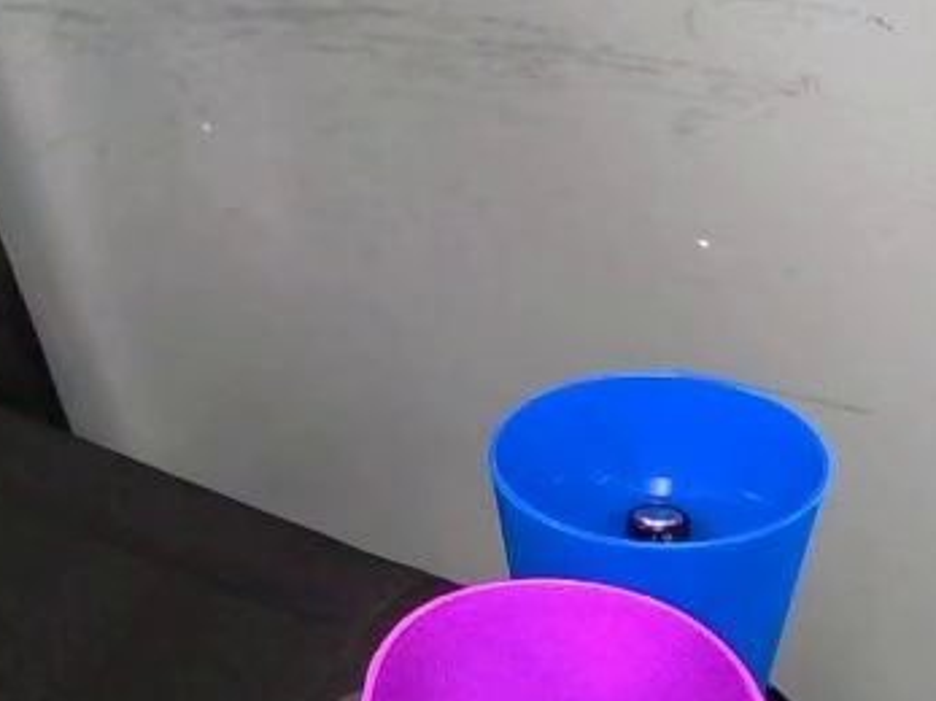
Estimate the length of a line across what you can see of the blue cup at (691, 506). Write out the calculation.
True span ≈ 6.2 cm
Opposite edges: (501, 426), (802, 554)
Span in the image = √((802 − 501)² + (554 − 426)²) = 327 px
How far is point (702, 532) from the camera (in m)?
0.225
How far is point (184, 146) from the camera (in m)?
0.829
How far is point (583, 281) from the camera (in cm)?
68.6
